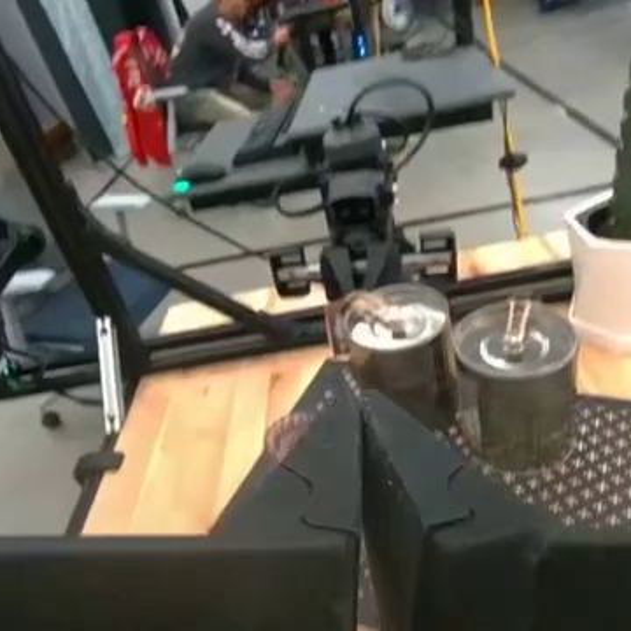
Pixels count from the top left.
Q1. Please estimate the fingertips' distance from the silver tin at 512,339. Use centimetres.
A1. Around 28.2 centimetres, I'd say.

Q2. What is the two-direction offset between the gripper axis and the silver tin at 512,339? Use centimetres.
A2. Shift 12.3 centimetres to the right and 8.3 centimetres down.

